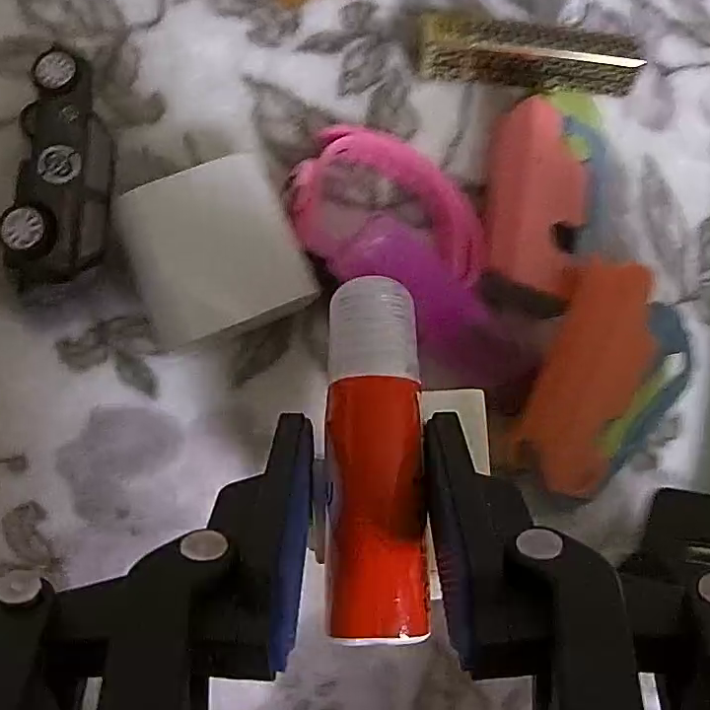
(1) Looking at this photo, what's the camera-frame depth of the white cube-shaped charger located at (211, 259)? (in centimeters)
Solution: Close to 14.4 cm.
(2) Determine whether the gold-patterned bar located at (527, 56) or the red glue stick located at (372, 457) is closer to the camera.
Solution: The red glue stick is nearer.
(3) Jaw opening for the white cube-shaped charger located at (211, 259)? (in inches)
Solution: I'd say 1.6 in.
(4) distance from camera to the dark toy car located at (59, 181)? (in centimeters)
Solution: 13.4 cm, roughly.
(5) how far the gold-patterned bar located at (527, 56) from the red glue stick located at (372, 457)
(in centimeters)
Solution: My estimate is 14.7 cm.
